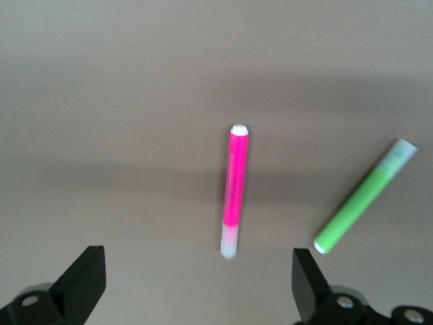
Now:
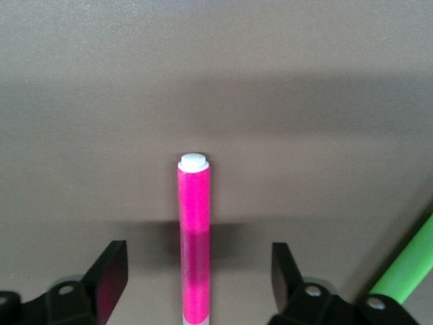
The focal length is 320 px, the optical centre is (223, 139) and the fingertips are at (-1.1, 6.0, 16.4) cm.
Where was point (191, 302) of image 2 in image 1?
[230, 214]
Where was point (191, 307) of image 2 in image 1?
[229, 216]
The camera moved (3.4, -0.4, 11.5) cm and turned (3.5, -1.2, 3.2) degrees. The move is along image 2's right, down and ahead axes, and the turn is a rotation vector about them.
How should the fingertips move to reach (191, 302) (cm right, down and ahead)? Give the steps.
Same point in image 1: (230, 214)
Lens distortion: small
Corrected for the turn = (230, 214) rotated by (-3.5, 1.2, -3.2) degrees = (242, 234)
Disparity in y = 234 - 302 = -68 px
Pixels from centre = 234 - 139 = 95 px
Depth = (focal length · move down - pixels from centre · move ahead) / disparity = (320 · (-0.4) - 95 · 11.5) / (-68) = (-128 - 1092.5) / (-68) = -1220.5 / (-68) = 17.9 cm
Right of the camera = (x - centre x) · depth / focal length = (191 - 223) · 17.9 / 320 = -1.8 cm
Down from the camera = (y - centre y) · depth / focal length = (302 - 139) · 17.9 / 320 = 9.1 cm
From the fingertips = (right, down, depth) - fingertips = (-1.8, 9.1, 17.9) - (-1.1, 6.0, 16.4) = (-0.7, 3.1, 1.5) cm
Between the fingers? no
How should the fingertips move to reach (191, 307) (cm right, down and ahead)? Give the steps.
Same point in image 1: (229, 216)
Lens distortion: small
Corrected for the turn = (229, 216) rotated by (-3.5, 1.2, -3.2) degrees = (241, 236)
Disparity in y = 236 - 307 = -71 px
Pixels from centre = 236 - 139 = 97 px
Depth = (focal length · move down - pixels from centre · move ahead) / disparity = (320 · (-0.4) - 97 · 11.5) / (-71) = (-128 - 1115.5) / (-71) = -1243.5 / (-71) = 17.5 cm
Right of the camera = (x - centre x) · depth / focal length = (191 - 223) · 17.5 / 320 = -1.8 cm
Down from the camera = (y - centre y) · depth / focal length = (307 - 139) · 17.5 / 320 = 9.2 cm
From the fingertips = (right, down, depth) - fingertips = (-1.8, 9.2, 17.5) - (-1.1, 6.0, 16.4) = (-0.7, 3.2, 1.1) cm
Between the fingers? no
